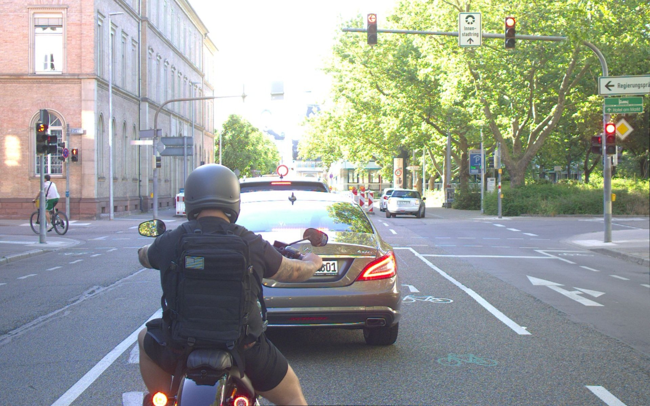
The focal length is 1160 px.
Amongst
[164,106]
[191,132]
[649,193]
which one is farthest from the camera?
[191,132]

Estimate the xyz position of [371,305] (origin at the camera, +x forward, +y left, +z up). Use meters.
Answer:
(9.70, -0.40, -0.89)

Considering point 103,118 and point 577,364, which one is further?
point 103,118

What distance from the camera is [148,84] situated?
60193 mm

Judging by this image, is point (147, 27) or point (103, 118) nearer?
point (103, 118)

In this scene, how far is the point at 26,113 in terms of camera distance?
48338mm

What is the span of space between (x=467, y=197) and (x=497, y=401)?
63649mm

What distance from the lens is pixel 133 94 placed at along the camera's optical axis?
55304 millimetres

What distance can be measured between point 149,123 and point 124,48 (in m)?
7.28

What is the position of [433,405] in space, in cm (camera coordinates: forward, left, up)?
(808, -77, -143)

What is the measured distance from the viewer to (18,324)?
42.4 ft

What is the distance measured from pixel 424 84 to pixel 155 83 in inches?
707

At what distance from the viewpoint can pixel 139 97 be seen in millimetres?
57322

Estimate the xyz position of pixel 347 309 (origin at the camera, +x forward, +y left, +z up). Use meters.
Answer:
(9.63, -0.20, -0.91)

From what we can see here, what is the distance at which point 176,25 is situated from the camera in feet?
229

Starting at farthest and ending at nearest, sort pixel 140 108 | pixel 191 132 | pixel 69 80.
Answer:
pixel 191 132 → pixel 140 108 → pixel 69 80

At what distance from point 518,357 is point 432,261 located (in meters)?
12.5

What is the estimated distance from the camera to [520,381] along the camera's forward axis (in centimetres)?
905

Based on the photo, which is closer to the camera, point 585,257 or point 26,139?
point 585,257

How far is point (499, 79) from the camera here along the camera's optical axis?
210 ft

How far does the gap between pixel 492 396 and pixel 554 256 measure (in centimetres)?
1700

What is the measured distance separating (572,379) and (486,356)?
1.40 metres

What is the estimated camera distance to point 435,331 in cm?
1197
